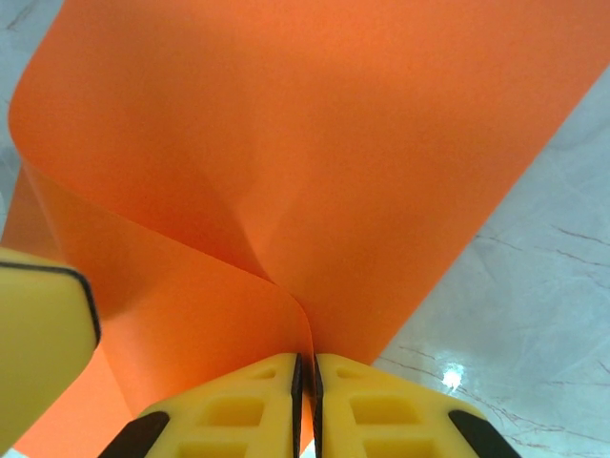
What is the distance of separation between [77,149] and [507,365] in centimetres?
11.0

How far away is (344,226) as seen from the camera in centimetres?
8.0

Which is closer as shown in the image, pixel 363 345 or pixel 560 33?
pixel 560 33

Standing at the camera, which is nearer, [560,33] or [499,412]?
[560,33]

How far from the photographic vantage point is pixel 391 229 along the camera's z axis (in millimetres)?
79

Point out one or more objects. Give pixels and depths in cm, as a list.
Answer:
- sheet [315,143]: 7.7 cm

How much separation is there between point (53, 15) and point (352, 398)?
100 mm

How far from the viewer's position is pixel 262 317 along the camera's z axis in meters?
0.088

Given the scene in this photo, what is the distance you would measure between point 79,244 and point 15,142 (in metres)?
0.028

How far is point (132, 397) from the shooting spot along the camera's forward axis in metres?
0.105

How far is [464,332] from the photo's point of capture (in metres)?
0.083

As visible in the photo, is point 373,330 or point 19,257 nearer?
point 19,257

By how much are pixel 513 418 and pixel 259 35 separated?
102 mm

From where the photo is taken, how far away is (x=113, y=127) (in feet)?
0.274

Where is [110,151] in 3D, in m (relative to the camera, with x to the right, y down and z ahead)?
(-0.044, -0.018, 0.085)

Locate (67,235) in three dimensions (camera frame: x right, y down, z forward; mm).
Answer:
(-59, 1, 93)

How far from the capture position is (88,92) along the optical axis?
0.083m

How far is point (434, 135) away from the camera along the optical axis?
72 millimetres
